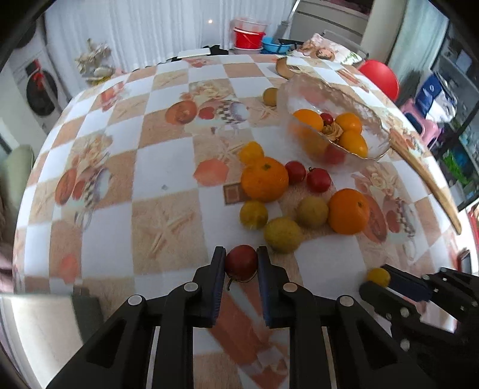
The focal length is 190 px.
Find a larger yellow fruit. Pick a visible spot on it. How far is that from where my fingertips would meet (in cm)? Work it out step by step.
Where the fingertips would meet: at (240, 252), depth ≈ 13.1 cm
Larger yellow fruit: at (283, 234), depth ≈ 12.2 cm
Ahead = object depth - fingertip depth = 12.2 - 13.1 = -0.9 cm
Right of the fingertips ≈ 2.9 cm
Down from the fingertips ≈ -1.5 cm
Distance = √(ahead² + right² + down²) = √((-0.9)² + 2.9² + (-1.5)²) = 3.4 cm
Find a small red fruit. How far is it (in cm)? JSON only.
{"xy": [328, 119], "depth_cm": 17.7}
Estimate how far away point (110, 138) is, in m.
0.18
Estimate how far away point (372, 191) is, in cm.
16.4
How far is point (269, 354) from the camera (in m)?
0.10
